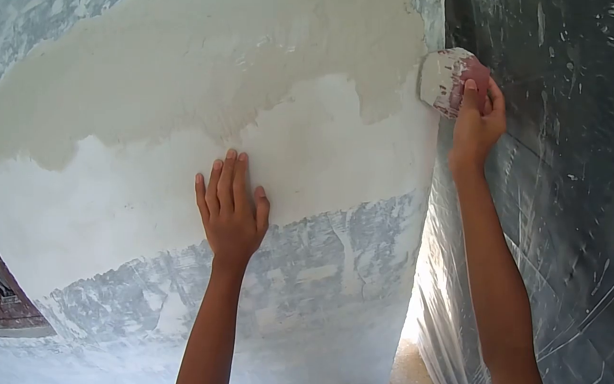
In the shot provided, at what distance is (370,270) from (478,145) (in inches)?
12.91

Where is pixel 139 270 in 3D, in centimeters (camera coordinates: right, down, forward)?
(-29.7, 12.7, 43.7)

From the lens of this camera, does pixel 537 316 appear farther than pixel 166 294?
No

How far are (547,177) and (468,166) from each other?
4.62 inches

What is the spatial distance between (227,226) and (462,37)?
17.88 inches

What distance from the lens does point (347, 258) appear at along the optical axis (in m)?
0.519

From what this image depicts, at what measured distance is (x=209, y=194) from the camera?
376 mm

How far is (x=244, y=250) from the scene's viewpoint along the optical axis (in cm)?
40.9

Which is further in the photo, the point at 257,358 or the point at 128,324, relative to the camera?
the point at 257,358

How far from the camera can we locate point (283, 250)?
0.480 meters

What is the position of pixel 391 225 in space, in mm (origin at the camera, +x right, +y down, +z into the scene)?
(149, 59, 501)

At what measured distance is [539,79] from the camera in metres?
0.249

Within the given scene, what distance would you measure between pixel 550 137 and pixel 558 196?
75 mm

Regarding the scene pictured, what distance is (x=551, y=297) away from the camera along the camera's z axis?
0.307 metres

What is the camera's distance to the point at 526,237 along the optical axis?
0.363 metres

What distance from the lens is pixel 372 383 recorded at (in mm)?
849

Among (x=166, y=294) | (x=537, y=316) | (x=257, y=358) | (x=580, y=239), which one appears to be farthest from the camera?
(x=257, y=358)

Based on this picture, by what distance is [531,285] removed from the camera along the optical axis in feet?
1.198

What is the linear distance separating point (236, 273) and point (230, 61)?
0.288 meters

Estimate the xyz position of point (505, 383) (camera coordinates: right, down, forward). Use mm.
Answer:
(226, 219, 225)

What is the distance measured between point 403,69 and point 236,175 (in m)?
0.273

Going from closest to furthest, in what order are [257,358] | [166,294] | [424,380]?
[166,294] → [257,358] → [424,380]

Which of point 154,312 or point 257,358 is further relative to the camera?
point 257,358
